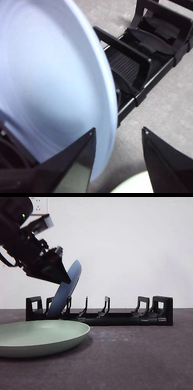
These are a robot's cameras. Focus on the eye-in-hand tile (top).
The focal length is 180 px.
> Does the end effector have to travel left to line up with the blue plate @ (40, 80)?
Yep.
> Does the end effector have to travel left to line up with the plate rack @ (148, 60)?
Nope.
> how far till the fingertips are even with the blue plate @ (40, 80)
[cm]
~6.8 centimeters.
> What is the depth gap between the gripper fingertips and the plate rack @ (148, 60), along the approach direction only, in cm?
~12.1 centimeters.
